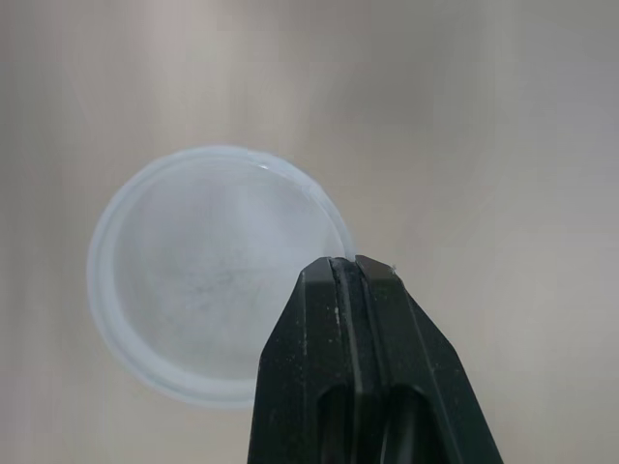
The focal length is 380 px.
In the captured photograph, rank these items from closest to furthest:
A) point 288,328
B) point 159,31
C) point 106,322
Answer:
point 288,328 → point 106,322 → point 159,31

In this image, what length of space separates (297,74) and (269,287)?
9.5cm

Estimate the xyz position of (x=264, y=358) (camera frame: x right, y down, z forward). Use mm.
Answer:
(-8, 20, 60)

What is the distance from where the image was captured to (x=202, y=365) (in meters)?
0.107

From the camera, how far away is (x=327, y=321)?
6.5 cm

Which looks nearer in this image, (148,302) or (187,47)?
(148,302)

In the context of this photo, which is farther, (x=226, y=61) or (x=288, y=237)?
(x=226, y=61)

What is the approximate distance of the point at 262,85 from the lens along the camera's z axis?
0.526 ft

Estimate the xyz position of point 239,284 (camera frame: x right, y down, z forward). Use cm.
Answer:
(-2.2, 1.6, 11.7)

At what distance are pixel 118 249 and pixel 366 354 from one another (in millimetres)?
82

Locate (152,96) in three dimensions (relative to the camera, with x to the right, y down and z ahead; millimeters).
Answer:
(-67, -57, 158)

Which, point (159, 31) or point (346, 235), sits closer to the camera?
point (346, 235)

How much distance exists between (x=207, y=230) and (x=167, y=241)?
0.012 meters

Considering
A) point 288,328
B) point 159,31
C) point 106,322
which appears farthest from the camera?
point 159,31

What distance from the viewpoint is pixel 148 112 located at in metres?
0.157

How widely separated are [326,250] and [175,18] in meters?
0.124

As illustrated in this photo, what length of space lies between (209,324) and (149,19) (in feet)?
0.435

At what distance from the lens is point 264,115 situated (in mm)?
158

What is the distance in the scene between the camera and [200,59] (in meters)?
0.160

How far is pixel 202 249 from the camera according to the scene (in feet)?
0.381

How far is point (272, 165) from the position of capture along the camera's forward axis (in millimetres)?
117

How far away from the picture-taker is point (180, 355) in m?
0.106

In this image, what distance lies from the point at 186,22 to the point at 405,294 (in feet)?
0.501
